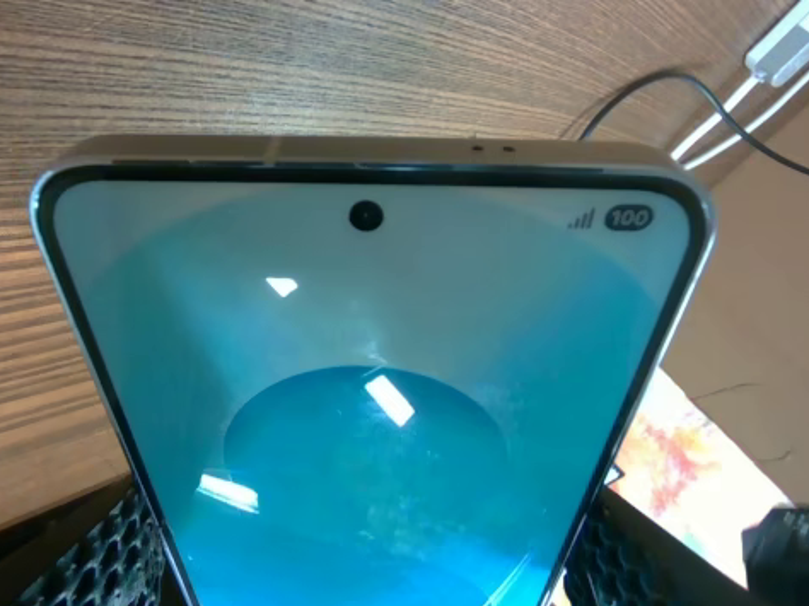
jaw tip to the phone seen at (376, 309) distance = 46 mm
